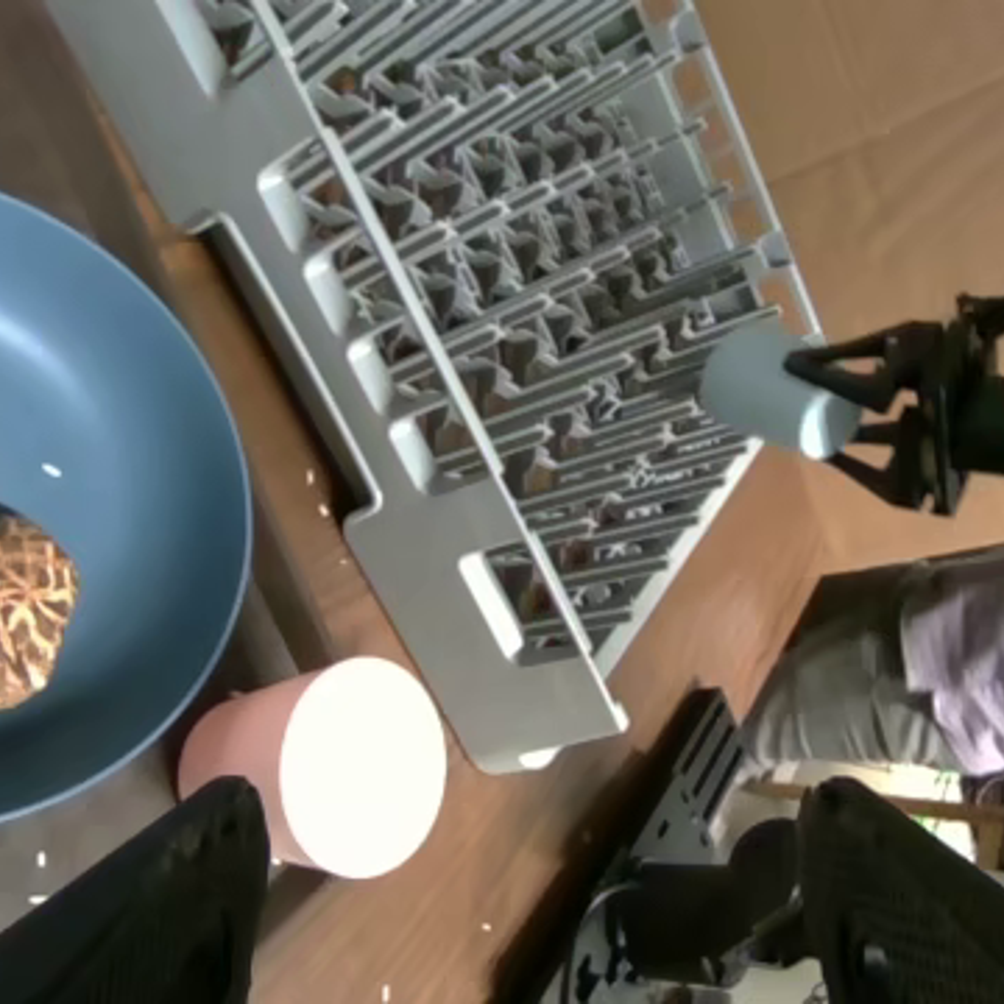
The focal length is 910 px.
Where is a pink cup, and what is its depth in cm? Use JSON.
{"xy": [330, 737], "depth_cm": 31.4}
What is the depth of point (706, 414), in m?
0.62
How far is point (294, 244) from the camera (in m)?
0.39
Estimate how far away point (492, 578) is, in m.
0.44
